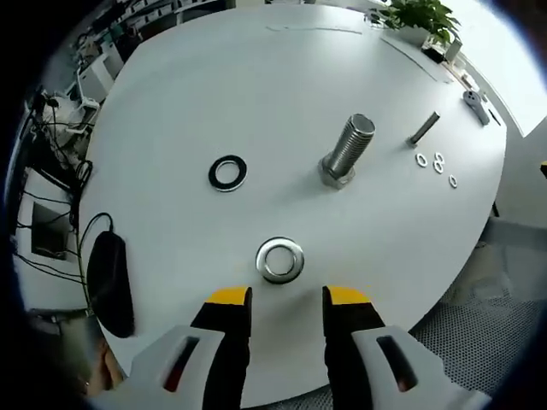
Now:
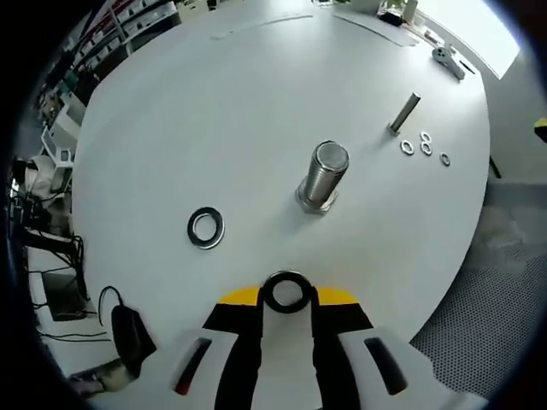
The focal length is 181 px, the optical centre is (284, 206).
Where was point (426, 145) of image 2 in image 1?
[438, 164]
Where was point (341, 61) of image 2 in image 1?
[379, 77]
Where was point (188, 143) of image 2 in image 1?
[230, 103]
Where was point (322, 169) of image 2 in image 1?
[355, 132]
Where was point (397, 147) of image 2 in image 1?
[413, 158]
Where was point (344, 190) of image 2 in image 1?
[360, 175]
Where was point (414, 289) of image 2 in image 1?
[408, 287]
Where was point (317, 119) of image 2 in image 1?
[349, 115]
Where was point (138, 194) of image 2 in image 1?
[167, 134]
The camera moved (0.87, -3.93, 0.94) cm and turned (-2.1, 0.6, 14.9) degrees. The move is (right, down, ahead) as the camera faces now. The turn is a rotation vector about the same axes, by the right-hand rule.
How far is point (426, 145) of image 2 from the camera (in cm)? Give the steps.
Same point in image 1: (438, 164)
Lens distortion: too large to triangulate
Estimated depth ≈ 16.5 cm
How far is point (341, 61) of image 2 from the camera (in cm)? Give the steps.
Same point in image 1: (379, 77)
Lens distortion: too large to triangulate
Estimated depth ≈ 20.8 cm
